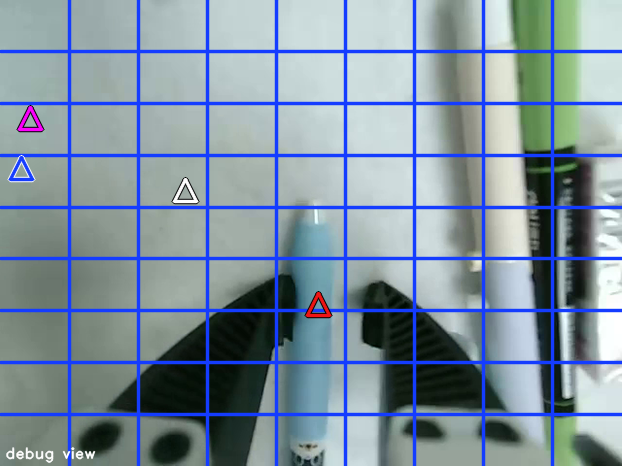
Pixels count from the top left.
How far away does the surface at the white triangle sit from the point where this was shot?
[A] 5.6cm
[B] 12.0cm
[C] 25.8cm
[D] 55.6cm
[B] 12.0cm
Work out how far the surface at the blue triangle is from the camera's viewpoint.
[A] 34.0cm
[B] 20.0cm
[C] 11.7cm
[C] 11.7cm
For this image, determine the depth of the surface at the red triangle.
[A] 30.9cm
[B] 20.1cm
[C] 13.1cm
[C] 13.1cm
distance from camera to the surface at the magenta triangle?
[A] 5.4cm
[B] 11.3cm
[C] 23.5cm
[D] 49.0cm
[B] 11.3cm
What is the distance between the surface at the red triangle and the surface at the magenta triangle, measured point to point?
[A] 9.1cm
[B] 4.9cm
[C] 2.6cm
[A] 9.1cm
